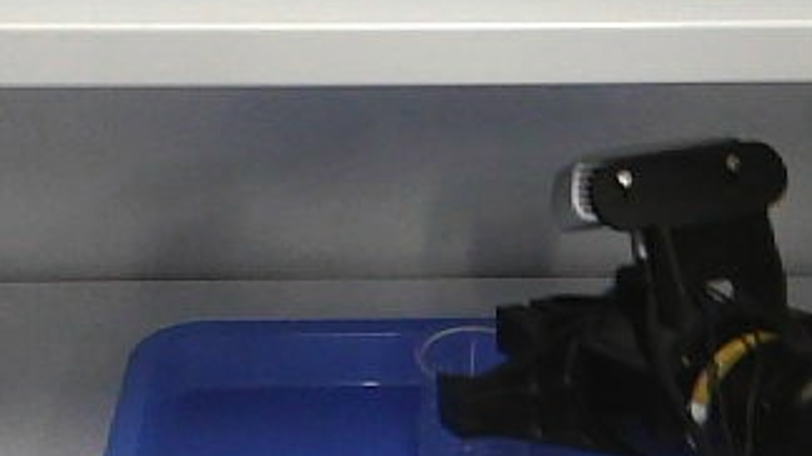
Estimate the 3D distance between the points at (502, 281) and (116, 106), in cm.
27.1
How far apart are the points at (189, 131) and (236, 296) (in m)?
0.108
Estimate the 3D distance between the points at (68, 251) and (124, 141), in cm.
8.6
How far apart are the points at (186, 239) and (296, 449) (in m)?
0.212
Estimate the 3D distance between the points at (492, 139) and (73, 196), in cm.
26.7
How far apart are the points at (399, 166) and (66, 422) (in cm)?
26.4
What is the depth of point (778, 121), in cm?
77.3
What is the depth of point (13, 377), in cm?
69.8
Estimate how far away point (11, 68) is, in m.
0.363
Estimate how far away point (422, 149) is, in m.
0.775
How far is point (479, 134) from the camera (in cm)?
77.3
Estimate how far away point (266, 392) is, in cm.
67.6
